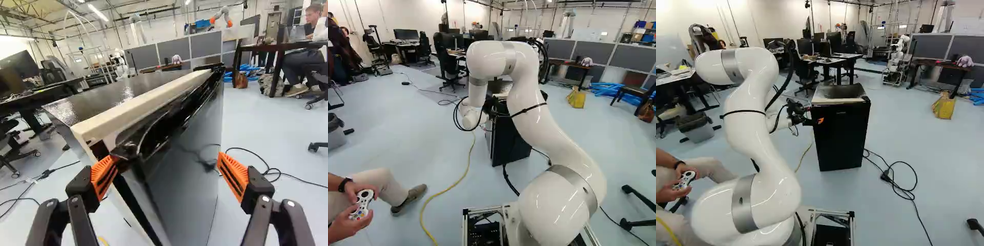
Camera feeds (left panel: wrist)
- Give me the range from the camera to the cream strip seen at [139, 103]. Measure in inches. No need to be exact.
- 9in
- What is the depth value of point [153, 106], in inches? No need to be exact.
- 9in
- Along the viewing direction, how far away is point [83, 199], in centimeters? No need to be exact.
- 11cm
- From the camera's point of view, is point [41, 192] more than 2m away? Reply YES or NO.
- NO
